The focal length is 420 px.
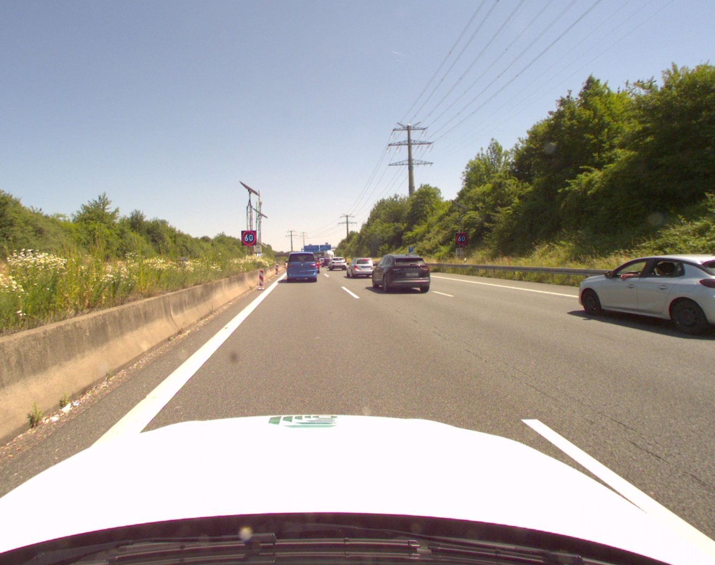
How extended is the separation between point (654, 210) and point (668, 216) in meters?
0.81

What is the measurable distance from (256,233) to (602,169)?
2471 cm

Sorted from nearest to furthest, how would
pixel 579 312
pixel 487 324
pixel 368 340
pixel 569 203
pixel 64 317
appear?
pixel 64 317 < pixel 368 340 < pixel 487 324 < pixel 579 312 < pixel 569 203

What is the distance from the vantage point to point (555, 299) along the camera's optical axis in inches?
583

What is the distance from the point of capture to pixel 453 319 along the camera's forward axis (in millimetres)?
10558

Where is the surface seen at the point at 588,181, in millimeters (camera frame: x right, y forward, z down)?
(15153, 30729, -6836)

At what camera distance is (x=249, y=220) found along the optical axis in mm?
31279

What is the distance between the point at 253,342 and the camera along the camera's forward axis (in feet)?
24.6

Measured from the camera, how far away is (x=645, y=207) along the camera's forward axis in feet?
86.4

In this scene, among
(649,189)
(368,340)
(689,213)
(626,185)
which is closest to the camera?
(368,340)

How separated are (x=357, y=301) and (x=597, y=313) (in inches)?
258

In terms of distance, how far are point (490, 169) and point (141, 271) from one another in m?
53.4

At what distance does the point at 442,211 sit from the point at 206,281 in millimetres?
57730

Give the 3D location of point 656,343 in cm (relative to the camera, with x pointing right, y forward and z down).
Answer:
(481, 786, 96)

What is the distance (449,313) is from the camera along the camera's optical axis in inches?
458

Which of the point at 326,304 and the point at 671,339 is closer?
the point at 671,339

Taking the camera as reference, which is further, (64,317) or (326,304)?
(326,304)

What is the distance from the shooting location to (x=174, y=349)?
6.87m

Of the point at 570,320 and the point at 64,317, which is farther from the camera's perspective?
the point at 570,320

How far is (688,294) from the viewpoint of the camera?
8701 mm

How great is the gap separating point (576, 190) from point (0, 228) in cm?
4829

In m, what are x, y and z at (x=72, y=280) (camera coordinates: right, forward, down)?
(-4.01, 5.44, -0.01)

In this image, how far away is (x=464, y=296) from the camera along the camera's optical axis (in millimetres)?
16111
